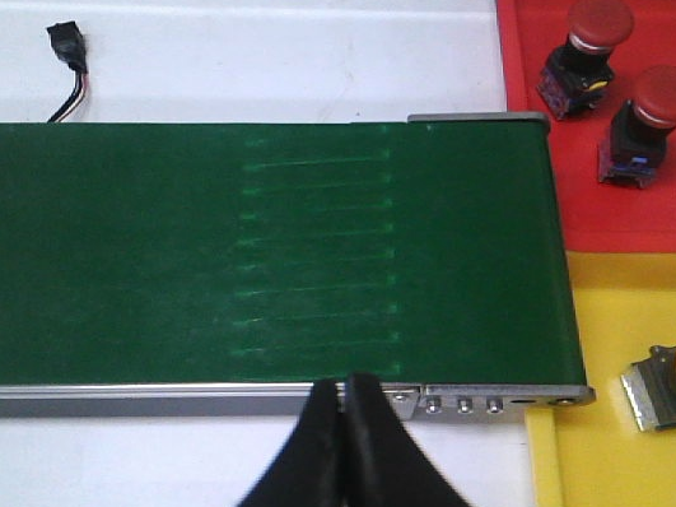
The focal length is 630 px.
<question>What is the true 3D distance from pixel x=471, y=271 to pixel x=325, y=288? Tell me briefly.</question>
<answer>roughly 0.074 m</answer>
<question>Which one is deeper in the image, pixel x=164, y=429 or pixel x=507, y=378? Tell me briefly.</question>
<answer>That's pixel x=164, y=429.</answer>
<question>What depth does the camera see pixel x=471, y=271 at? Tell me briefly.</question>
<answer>It's roughly 0.316 m from the lens.</answer>
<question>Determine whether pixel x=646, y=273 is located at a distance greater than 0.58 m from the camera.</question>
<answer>Nope</answer>
